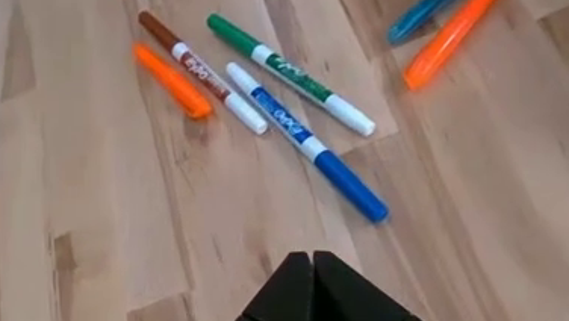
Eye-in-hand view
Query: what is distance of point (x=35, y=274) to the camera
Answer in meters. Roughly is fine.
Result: 0.29
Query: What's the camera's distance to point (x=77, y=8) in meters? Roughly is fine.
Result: 0.38
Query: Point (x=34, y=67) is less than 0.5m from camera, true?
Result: yes
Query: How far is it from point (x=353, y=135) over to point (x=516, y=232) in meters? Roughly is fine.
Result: 0.09
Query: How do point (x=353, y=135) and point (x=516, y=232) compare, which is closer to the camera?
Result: point (x=516, y=232)
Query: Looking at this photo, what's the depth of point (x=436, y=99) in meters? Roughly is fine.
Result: 0.26
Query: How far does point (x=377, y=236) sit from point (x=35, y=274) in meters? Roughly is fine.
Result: 0.21
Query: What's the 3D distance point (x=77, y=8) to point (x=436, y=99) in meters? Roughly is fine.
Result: 0.28
